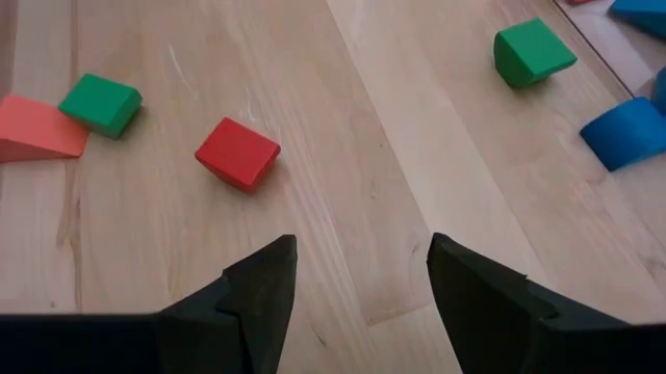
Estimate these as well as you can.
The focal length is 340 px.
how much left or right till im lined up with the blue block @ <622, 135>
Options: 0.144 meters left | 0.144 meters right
0.144 meters right
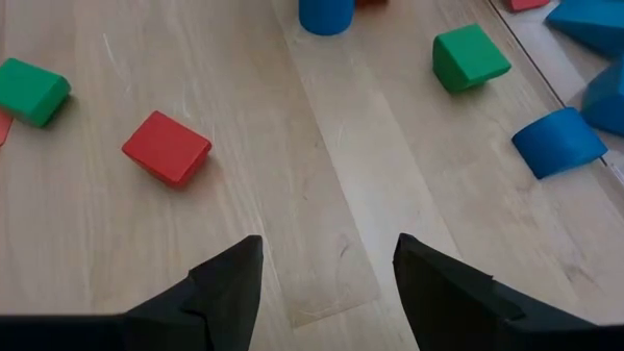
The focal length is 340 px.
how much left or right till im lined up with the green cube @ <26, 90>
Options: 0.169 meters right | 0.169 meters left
0.169 meters left
